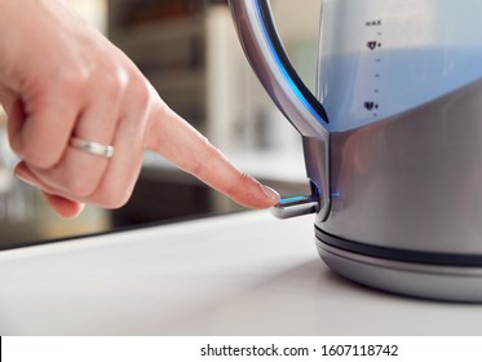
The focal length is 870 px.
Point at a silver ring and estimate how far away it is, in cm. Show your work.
Position in the image: (92, 148)
Edge pixels: (70, 141), (113, 153)
Span in pixels = sqrt((113 - 70)^2 + (153 - 141)^2) = 45 px
Actual span: about 1.9 cm
Distance from the camera = focal length * actual span / span in pixels = 870 * 1.9 / 45 = 36.7 cm
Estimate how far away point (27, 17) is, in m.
0.375
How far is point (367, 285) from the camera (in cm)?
44.3
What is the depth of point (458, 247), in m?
0.402
